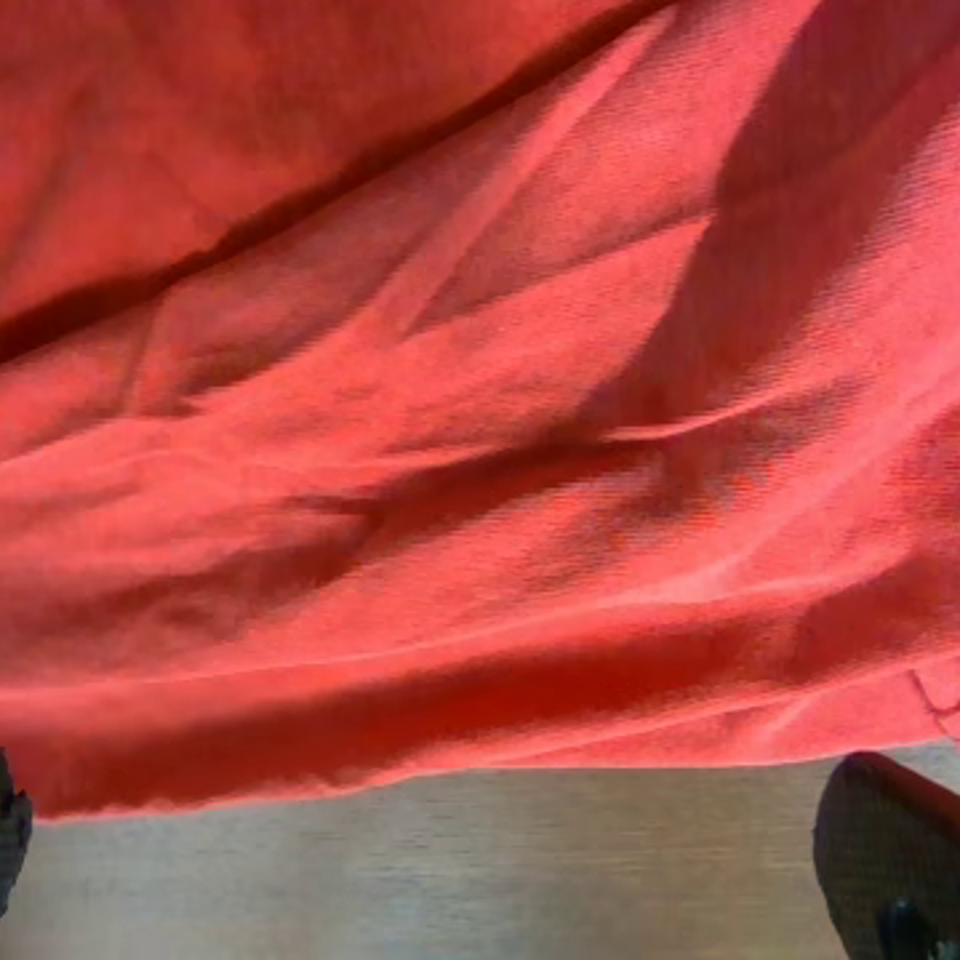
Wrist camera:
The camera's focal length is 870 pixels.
**How far left/right, up/down and in/out from the fingertips is the fabric at (305, 398)? (in millimetres) Use signs: + is right and down and forward.**
[-23, -14, +91]

